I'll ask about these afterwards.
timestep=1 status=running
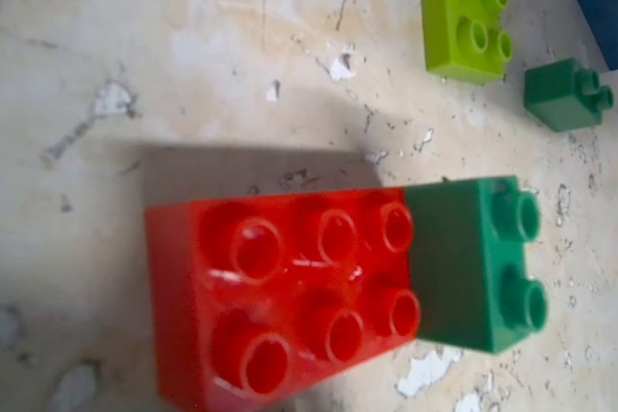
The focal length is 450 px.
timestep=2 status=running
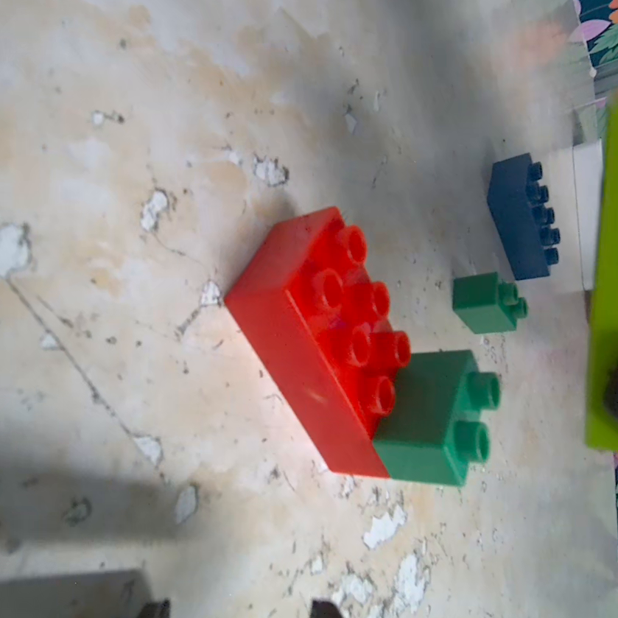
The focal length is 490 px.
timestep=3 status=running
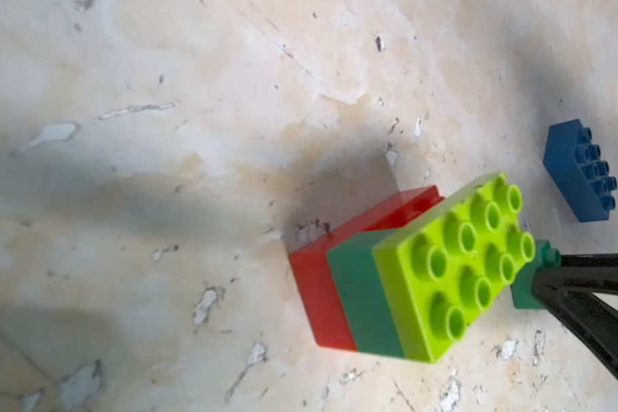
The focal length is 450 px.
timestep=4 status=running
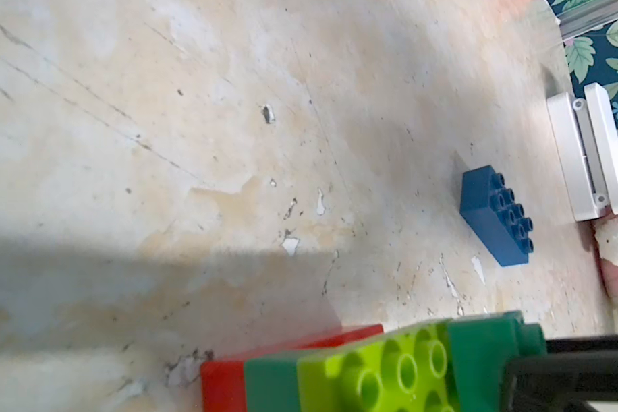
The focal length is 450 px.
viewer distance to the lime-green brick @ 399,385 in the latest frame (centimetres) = 9.7
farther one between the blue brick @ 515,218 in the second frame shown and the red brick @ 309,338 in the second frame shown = blue brick
